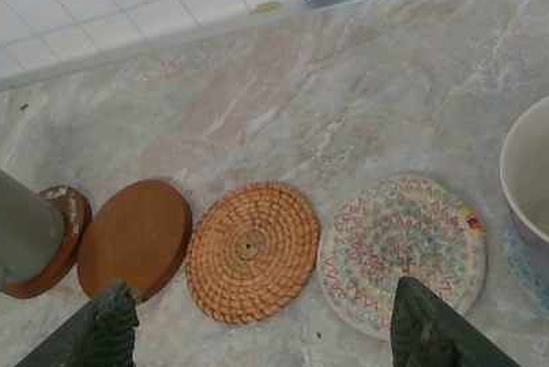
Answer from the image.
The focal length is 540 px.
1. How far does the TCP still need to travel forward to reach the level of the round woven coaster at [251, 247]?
23.5 cm
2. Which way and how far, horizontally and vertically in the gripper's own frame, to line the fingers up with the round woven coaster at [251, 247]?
0.5 cm to the left, 18.3 cm down
